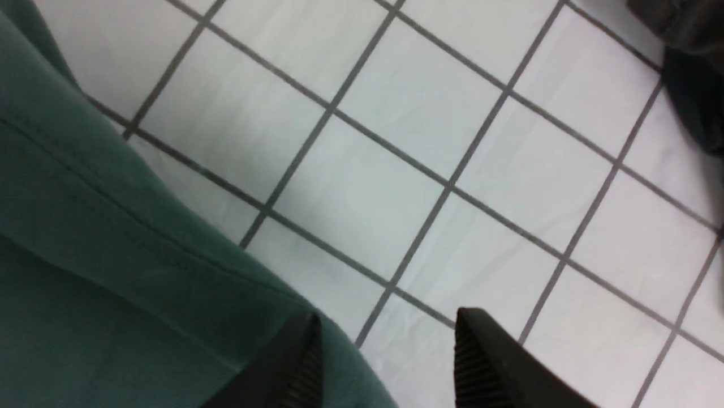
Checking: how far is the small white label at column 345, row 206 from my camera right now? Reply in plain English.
I can't find the small white label in this picture.
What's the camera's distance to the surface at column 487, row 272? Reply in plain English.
17.2 centimetres or so.
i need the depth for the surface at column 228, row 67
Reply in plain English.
Looks like 16.3 centimetres.
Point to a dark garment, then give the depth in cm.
column 690, row 74, 19.0 centimetres
